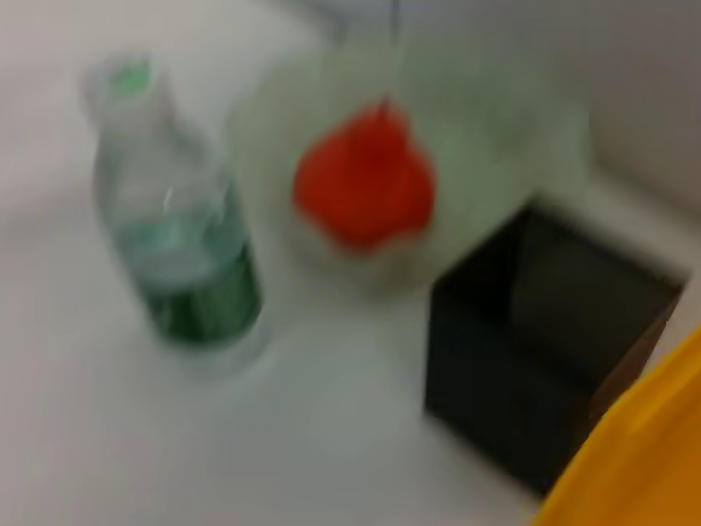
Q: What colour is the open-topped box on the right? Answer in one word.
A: Black
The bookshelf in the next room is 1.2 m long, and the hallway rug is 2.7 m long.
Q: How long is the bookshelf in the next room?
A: The bookshelf in the next room is 1.2 m long.
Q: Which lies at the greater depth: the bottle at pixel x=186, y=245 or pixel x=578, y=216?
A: pixel x=578, y=216
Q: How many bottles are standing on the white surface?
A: There is one bottle.
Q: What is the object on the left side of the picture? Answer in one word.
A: Bottle
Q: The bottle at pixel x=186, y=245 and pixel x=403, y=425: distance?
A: roughly 0.136 m
